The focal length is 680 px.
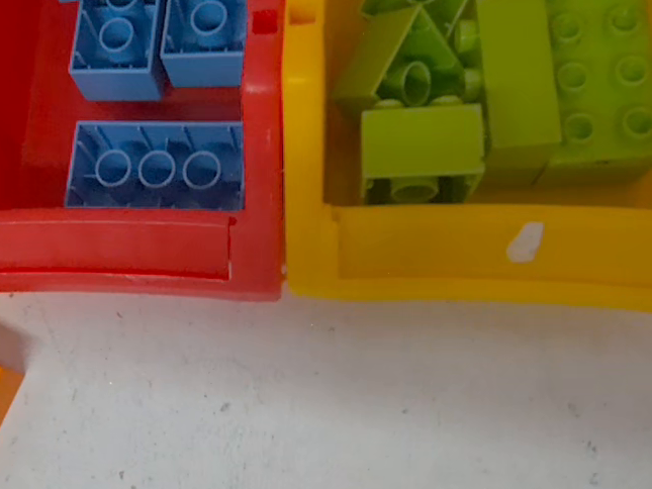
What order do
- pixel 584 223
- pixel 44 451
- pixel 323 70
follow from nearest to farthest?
pixel 323 70 → pixel 584 223 → pixel 44 451

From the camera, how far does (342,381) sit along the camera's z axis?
0.235 meters

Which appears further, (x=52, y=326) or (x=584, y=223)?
(x=52, y=326)

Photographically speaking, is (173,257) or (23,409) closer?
(173,257)

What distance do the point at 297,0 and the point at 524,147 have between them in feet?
0.264

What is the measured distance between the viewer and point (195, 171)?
0.769ft

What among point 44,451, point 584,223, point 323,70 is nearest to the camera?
point 323,70

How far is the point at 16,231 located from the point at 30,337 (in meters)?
0.051

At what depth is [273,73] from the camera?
17.9 centimetres

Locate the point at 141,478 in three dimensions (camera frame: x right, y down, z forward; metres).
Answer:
(-0.065, 0.077, 0.225)

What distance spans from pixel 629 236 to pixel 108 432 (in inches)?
6.66

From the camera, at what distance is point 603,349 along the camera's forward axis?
238mm

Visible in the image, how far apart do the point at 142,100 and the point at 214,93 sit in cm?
2.8

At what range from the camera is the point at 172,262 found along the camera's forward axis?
21.1cm

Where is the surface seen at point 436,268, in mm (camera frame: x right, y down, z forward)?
(29, 7, 207)

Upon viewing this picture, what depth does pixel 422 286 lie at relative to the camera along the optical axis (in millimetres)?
211

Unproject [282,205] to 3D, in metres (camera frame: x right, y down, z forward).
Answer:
(-0.014, -0.010, 0.198)

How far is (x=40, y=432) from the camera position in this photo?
0.229 m

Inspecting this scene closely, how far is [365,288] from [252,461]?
69mm

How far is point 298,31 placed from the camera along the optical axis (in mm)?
180

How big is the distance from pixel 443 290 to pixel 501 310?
38 millimetres

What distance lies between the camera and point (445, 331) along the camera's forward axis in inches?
9.44

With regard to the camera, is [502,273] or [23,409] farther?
[23,409]
